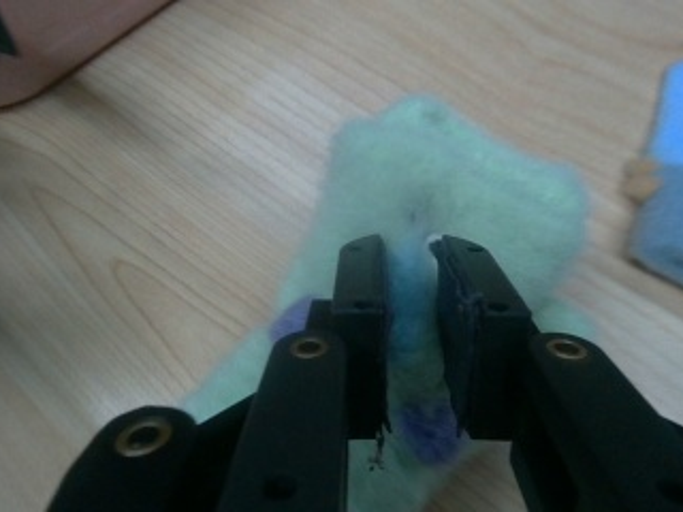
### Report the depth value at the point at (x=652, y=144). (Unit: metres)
0.171 metres

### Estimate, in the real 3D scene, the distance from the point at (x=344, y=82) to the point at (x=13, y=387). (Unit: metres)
0.163 metres

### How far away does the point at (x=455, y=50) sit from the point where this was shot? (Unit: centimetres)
20.1 centimetres

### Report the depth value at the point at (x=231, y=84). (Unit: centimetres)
20.0 centimetres

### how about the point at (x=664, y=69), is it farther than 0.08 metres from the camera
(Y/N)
Y

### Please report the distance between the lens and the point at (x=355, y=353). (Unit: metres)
0.072 metres

